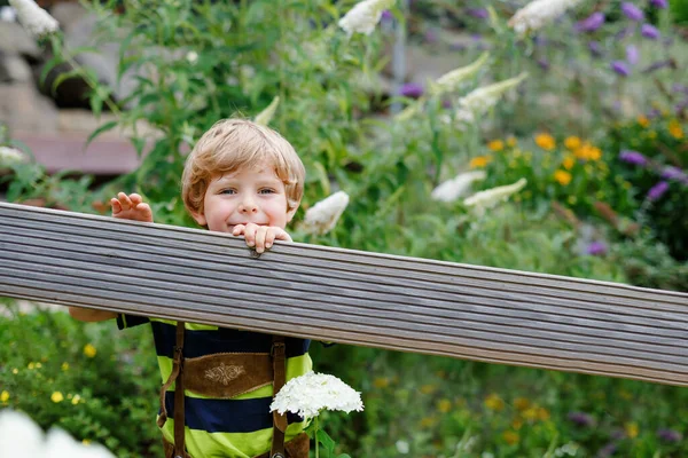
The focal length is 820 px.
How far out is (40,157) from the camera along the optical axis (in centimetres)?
529

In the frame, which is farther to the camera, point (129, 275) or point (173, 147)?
point (173, 147)

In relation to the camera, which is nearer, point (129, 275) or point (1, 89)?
point (129, 275)

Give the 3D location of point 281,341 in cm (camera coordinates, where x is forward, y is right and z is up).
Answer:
(151, -11, -21)

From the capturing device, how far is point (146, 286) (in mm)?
1293

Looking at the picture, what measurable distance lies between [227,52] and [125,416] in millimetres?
1206

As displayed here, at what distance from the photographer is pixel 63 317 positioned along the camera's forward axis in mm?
3006

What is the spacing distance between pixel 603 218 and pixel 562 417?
3.23ft

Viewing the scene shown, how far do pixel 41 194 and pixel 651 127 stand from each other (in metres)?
3.26

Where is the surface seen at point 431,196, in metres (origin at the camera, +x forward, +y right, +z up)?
(3.36, 0.36, 0.13)

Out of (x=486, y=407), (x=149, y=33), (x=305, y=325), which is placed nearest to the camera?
(x=305, y=325)

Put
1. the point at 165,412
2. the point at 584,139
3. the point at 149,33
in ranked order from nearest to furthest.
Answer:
1. the point at 165,412
2. the point at 149,33
3. the point at 584,139

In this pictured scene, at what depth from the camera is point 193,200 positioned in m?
1.72

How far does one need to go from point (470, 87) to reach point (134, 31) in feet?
3.55

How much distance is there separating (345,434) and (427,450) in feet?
0.94

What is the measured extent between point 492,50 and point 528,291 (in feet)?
12.9

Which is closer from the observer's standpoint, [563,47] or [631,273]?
[631,273]

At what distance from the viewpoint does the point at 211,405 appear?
1541 mm

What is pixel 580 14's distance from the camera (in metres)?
5.63

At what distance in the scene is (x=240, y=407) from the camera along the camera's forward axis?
153 cm

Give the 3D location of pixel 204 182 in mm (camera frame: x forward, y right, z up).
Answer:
(1679, -285, 95)

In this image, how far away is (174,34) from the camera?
2.50 meters

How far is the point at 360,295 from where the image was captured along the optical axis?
131cm
